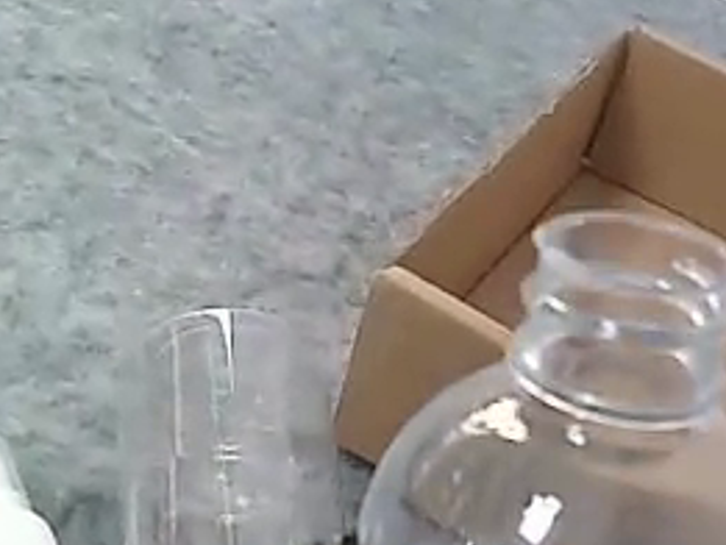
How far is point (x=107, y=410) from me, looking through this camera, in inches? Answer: 12.2 in
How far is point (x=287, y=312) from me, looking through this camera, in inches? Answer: 13.8 in
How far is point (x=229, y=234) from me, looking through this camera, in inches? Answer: 14.7 in
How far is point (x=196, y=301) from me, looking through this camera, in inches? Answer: 13.6 in
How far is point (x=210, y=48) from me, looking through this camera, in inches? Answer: 17.8 in
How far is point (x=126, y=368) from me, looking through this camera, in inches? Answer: 12.7 in
